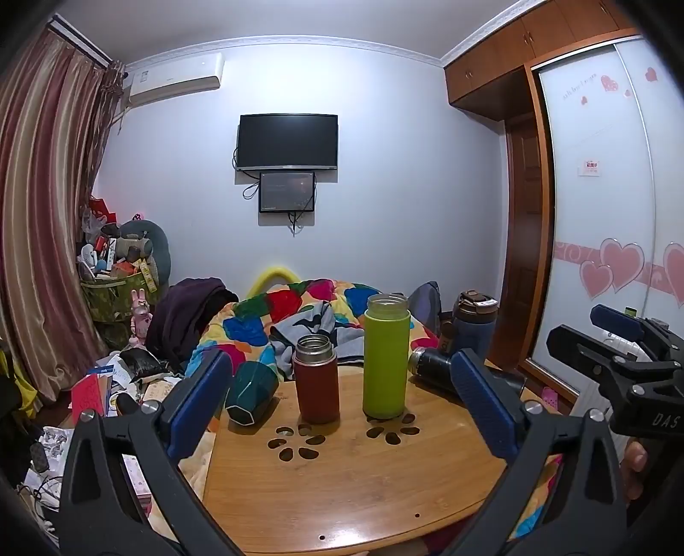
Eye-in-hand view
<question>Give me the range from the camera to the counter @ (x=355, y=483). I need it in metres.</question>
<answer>That's 0.23 m.</answer>
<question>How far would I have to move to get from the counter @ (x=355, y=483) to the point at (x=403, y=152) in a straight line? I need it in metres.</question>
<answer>roughly 2.21 m</answer>
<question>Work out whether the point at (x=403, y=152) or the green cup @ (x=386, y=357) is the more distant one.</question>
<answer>The point at (x=403, y=152), it's more distant.</answer>
